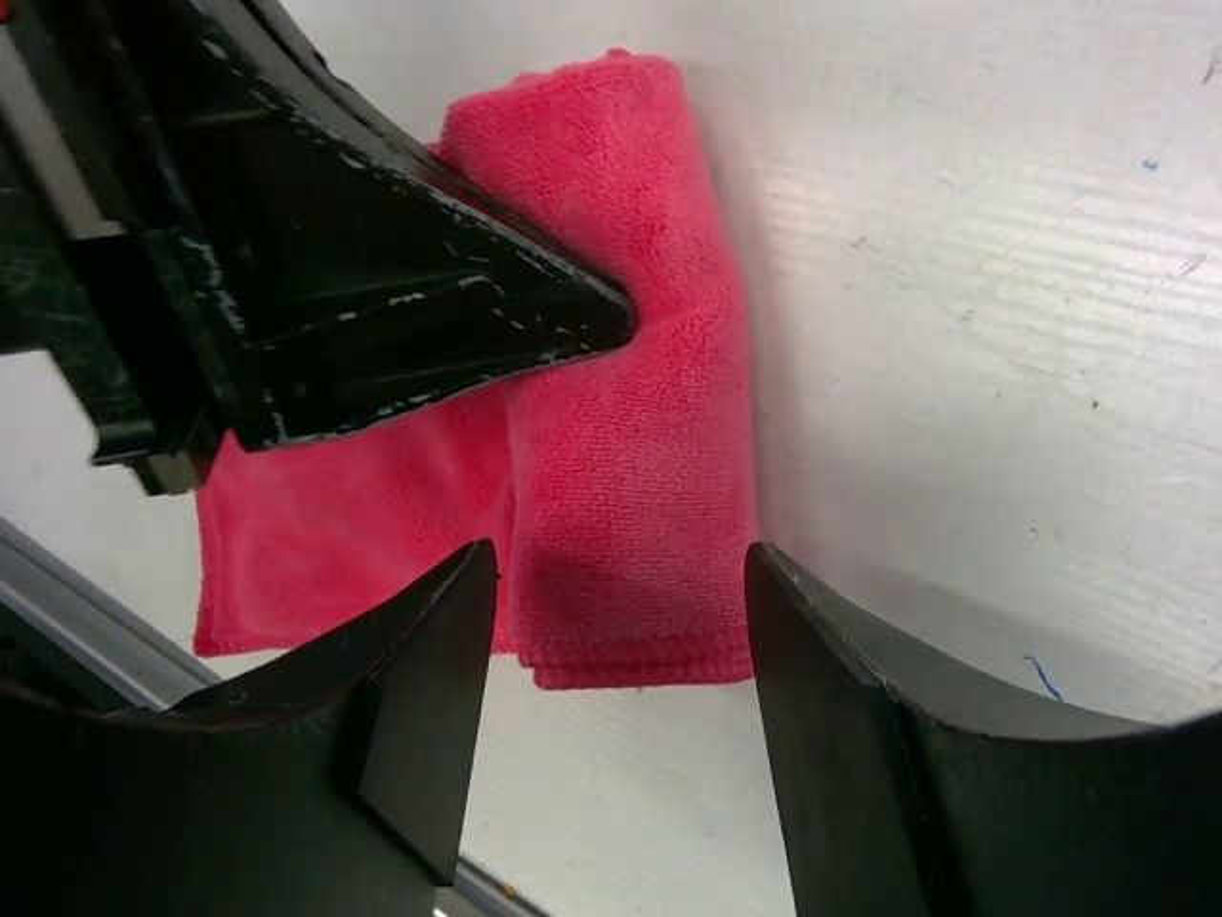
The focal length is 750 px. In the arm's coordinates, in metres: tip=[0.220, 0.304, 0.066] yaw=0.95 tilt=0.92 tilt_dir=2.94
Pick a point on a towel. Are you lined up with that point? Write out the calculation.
Towel: pixel (604, 469)
Where the gripper would land if lowered straight down: (659, 547)
Gap right in the picture ~ -0.012 m
Gap up in the picture ~ 0.017 m
Picture right, in the arm's axes = (cos(yaw), sin(yaw)) = (cos(0.95), sin(0.95)) = (0.582, 0.813)
Picture up, in the arm's axes = (-sin(yaw), cos(yaw)) = (-0.813, 0.582)
Move = gap right * picture right + gap up * picture up = -0.012 * (0.582, 0.813) + 0.017 * (-0.813, 0.582) = (-0.021, 0.000) m
Target = tip + move = (0.220, 0.304) + (-0.021, 0.000) = (0.199, 0.304) m
Length of the move = sqrt((-0.021)**2 + 0.000**2) = 0.021 m
Lined up (within 0.02 m)? 0.021 >= 0.02, so no
